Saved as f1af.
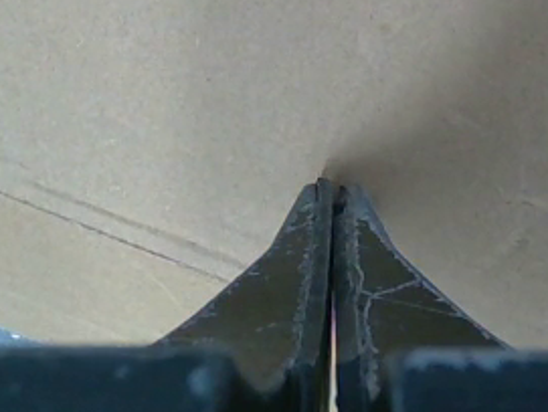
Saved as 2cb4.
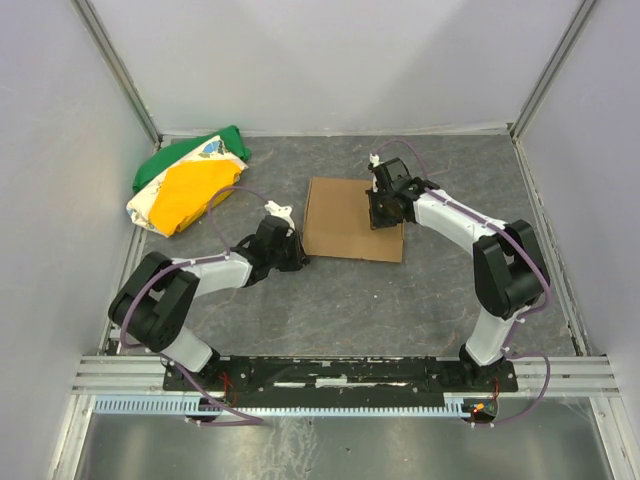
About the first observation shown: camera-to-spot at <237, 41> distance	15.5 centimeters
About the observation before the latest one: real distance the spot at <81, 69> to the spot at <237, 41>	3.9 centimeters
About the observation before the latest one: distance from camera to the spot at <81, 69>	17.3 centimeters
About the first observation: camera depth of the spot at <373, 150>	15.8 centimeters
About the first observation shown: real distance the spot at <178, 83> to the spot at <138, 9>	1.7 centimeters
